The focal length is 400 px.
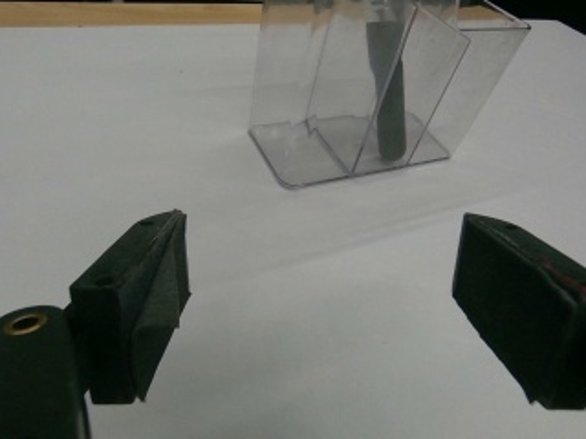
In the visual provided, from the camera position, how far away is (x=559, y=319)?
69 millimetres

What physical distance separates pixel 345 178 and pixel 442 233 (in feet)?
0.199

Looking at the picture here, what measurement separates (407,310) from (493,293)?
94mm

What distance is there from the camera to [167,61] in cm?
29.3

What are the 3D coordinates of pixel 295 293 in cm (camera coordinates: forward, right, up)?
(17.1, 0.1, -3.2)

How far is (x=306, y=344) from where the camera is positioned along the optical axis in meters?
0.155

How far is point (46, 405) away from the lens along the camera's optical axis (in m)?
0.048

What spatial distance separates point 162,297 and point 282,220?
0.397 ft

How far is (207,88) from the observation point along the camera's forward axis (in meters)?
0.275

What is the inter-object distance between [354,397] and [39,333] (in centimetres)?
11.4

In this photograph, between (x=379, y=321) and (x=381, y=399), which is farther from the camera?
(x=379, y=321)

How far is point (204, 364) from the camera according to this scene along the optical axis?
0.464 ft

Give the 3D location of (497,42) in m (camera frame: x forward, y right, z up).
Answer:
(0.202, 0.103, 0.089)

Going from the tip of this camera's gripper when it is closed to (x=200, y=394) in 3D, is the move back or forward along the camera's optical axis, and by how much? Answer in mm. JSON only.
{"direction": "forward", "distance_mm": 21}

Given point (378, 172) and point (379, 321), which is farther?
point (378, 172)

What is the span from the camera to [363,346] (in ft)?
0.521

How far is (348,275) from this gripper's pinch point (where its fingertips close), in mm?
74

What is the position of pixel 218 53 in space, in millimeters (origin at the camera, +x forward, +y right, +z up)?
(315, -59, 132)

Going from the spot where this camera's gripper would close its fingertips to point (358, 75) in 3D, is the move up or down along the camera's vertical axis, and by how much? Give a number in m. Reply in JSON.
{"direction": "up", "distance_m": 0.071}

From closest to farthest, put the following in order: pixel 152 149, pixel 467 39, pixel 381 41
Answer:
pixel 381 41
pixel 467 39
pixel 152 149

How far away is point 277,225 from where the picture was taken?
19.6 cm

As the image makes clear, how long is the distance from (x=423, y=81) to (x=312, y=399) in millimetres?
156

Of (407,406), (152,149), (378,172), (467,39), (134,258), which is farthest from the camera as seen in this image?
(378,172)

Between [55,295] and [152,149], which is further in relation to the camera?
[152,149]

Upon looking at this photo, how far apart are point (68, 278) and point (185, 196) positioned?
6.6 cm

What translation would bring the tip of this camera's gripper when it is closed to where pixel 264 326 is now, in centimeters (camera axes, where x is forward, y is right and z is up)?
(4.3, -1.8, -3.5)

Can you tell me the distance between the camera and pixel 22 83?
0.793 ft
